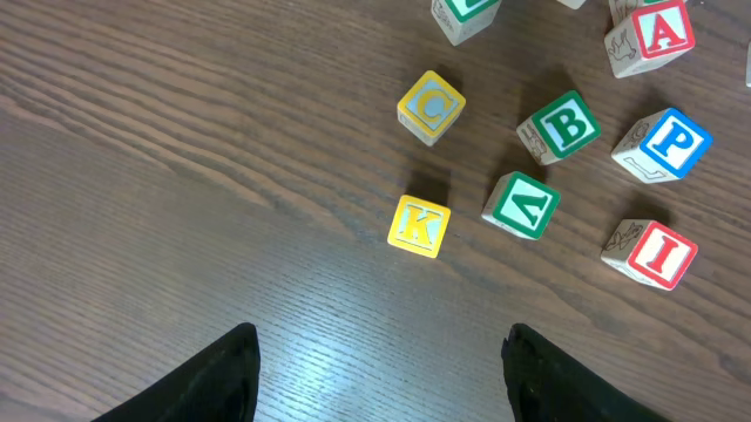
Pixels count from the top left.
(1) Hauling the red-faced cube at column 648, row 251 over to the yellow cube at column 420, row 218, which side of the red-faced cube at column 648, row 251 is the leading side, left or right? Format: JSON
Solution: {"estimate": "left"}
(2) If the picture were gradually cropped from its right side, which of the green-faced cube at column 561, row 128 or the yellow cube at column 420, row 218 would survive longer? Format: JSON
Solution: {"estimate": "the yellow cube"}
